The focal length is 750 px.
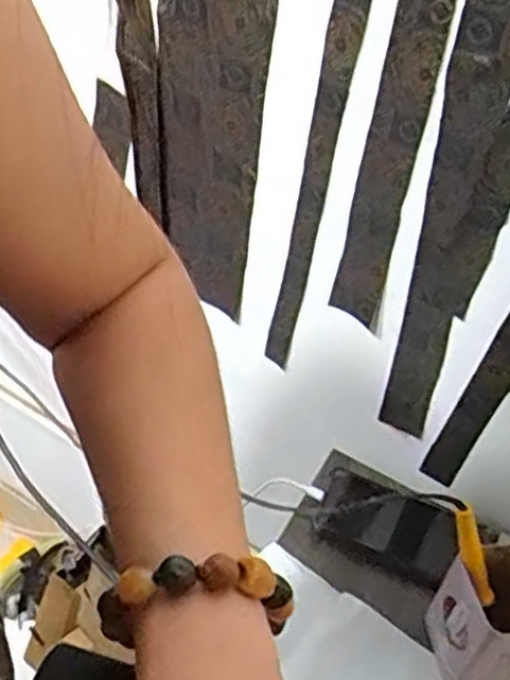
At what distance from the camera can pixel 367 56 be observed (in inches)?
21.86

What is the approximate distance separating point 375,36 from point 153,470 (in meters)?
0.380

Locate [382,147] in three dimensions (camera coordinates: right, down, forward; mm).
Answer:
(104, -156, 599)

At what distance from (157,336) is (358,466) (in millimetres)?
479

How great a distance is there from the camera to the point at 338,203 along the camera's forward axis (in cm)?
65.3

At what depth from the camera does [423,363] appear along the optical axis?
705 mm

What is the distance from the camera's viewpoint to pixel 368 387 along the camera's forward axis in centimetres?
75.9

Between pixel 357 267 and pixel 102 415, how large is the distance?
38.0cm

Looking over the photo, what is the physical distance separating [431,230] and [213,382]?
1.031 feet

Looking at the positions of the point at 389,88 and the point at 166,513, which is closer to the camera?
the point at 166,513

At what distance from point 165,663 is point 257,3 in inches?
19.19

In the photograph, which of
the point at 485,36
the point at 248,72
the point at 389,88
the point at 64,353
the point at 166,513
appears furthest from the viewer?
the point at 248,72

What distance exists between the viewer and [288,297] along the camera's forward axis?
75.6 centimetres

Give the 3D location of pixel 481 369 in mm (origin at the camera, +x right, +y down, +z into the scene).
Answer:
(202, 26, 672)

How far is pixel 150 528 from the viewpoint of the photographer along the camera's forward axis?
1.014ft

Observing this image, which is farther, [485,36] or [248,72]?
[248,72]

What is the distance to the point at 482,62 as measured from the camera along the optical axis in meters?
0.510

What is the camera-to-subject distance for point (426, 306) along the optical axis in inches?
26.26

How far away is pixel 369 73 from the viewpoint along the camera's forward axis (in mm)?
563

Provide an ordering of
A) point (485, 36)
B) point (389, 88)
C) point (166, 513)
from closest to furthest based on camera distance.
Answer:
1. point (166, 513)
2. point (485, 36)
3. point (389, 88)

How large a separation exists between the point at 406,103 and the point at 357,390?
31.2cm

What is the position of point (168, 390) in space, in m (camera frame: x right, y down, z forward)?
(-0.040, 0.023, 0.350)

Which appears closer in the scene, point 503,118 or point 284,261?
point 503,118
